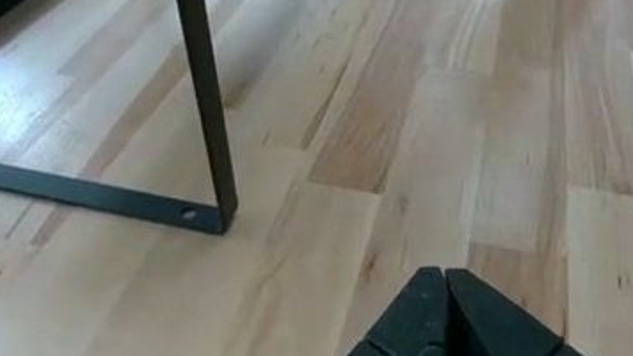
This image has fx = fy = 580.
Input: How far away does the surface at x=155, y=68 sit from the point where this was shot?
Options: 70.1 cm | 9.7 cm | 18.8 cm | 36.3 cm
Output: 36.3 cm
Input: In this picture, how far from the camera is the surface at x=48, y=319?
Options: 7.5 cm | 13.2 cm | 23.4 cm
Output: 23.4 cm
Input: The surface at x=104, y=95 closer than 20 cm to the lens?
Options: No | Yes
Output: No
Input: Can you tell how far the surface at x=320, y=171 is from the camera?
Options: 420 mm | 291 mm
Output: 291 mm
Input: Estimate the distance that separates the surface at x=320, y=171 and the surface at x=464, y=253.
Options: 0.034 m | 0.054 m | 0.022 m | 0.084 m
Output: 0.084 m
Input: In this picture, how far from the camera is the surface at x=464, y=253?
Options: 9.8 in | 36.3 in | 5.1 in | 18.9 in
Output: 9.8 in
